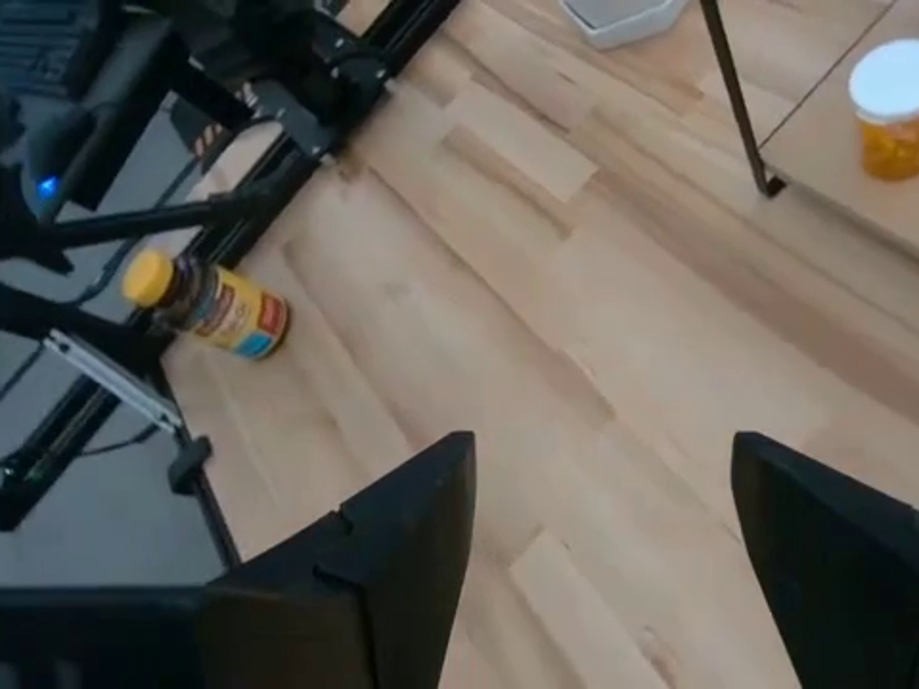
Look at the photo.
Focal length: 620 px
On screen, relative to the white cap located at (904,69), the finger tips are lower.
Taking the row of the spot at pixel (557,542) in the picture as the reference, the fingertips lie above it.
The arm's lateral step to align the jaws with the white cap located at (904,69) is 16.4 cm right.
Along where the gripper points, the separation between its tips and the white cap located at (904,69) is 23.8 cm.
